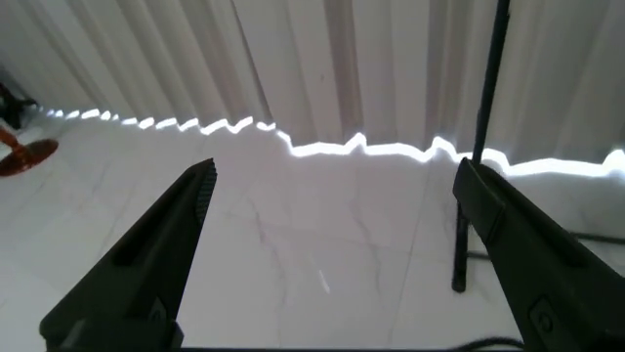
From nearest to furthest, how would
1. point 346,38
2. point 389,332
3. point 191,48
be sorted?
point 389,332
point 346,38
point 191,48

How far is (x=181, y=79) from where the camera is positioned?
5.461 feet

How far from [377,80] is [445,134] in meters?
0.379

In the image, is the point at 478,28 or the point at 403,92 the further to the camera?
the point at 403,92

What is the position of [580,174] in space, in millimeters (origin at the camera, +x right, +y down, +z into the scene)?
(995, -15, 1165)

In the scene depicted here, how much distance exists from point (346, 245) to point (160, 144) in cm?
126.6

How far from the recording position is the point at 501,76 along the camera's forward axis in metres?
1.084

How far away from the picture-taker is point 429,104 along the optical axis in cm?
123.7

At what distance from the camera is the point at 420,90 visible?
1198 mm

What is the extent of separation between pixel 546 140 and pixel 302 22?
0.992m

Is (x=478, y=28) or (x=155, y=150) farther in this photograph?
(x=155, y=150)

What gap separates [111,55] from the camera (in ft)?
5.708

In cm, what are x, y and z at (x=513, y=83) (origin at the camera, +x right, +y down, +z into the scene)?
(69.3, -32.6, 108.4)

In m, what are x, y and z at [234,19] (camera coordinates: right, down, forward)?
(-0.327, -0.679, 1.343)

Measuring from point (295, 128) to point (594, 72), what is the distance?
3.590 feet

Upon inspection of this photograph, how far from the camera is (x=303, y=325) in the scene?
100.4 centimetres

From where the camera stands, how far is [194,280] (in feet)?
3.889

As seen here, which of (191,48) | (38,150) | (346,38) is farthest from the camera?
(38,150)

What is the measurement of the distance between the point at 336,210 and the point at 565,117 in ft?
2.863

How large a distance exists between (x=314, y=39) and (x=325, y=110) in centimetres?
30.7

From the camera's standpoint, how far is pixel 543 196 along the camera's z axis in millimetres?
1148

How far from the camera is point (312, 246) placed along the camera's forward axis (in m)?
1.205

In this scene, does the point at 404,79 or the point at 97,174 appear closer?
the point at 404,79
